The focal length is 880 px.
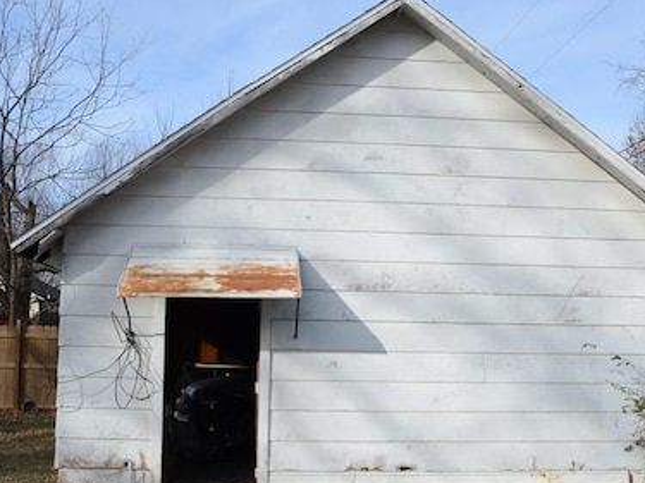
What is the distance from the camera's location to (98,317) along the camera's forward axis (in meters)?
9.23

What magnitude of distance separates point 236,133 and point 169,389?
163 inches

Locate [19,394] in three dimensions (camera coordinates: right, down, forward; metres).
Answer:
(-6.45, 3.26, 18.63)

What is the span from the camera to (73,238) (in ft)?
30.3

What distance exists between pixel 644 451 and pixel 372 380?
10.3 feet

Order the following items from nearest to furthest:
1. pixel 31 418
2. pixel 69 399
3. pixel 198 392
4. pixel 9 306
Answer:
pixel 69 399 < pixel 198 392 < pixel 31 418 < pixel 9 306

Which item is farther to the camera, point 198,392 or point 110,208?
point 198,392

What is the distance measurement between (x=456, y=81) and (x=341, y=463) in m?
4.39

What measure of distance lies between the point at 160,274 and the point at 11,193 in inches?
561

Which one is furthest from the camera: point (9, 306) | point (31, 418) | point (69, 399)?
point (9, 306)

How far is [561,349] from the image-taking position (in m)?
9.75

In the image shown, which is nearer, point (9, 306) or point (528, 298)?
point (528, 298)

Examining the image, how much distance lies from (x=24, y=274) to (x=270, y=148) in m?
15.0

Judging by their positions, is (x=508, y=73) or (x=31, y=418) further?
(x=31, y=418)

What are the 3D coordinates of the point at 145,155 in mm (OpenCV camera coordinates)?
(-1832, -889, 9076)

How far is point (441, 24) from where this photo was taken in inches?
374

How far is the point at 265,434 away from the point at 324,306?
149cm

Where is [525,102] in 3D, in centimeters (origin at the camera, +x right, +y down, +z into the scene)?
(225, -155, 978)

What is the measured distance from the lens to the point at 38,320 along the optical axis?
3327 centimetres

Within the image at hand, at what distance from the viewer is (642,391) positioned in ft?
32.2

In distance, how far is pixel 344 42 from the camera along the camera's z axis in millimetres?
9557

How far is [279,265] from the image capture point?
359 inches

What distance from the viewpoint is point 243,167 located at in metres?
9.53
